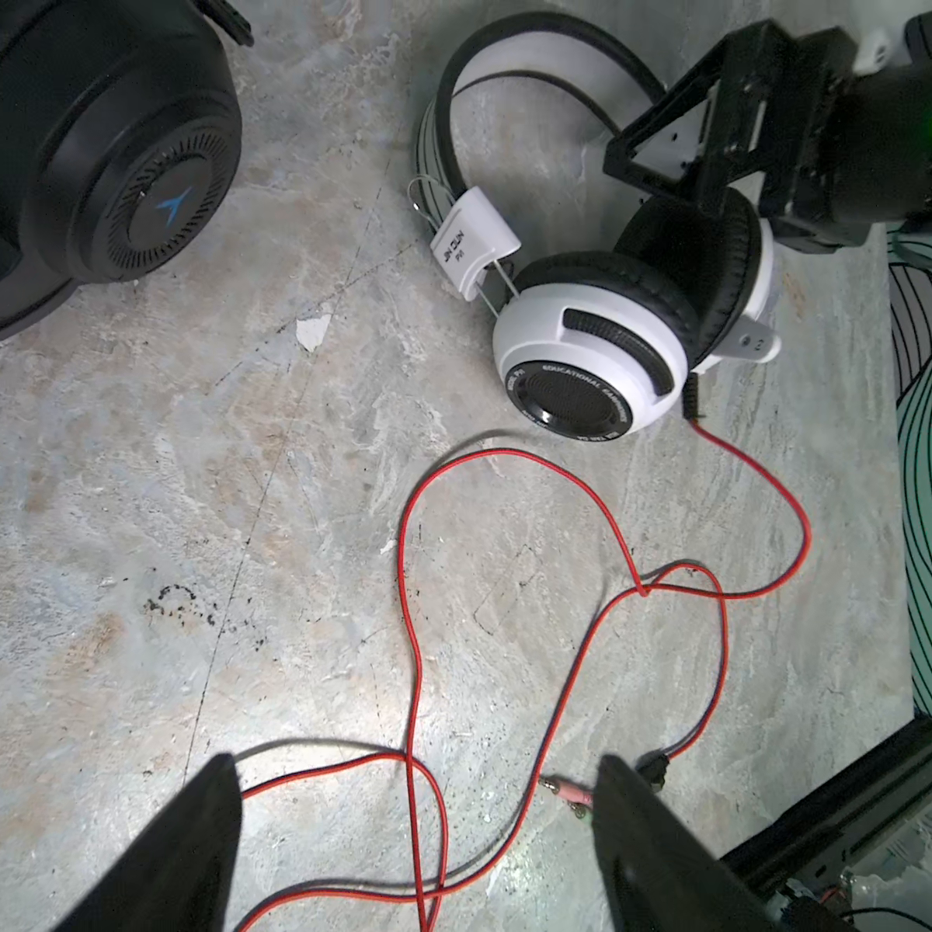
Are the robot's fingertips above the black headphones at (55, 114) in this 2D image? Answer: no
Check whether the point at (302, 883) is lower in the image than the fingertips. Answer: yes
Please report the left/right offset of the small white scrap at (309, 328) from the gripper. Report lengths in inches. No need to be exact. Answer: 2 inches to the left
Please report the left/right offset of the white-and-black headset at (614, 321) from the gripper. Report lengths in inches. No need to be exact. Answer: 4 inches to the right
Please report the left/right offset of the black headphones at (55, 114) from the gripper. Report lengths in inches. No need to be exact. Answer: 4 inches to the left
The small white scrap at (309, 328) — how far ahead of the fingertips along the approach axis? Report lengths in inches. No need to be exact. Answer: 8 inches
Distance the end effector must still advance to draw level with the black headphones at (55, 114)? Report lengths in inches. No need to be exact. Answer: 4 inches
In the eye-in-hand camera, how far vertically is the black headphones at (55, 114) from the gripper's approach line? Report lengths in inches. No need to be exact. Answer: 4 inches up
